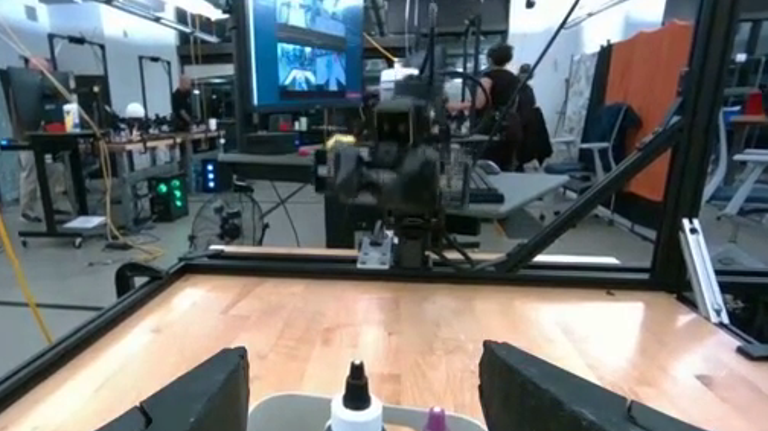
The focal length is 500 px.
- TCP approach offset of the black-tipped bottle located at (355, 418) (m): 0.102
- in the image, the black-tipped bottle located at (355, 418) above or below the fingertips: below
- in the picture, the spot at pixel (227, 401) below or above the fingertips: below
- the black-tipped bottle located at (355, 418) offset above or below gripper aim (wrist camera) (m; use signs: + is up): -0.092
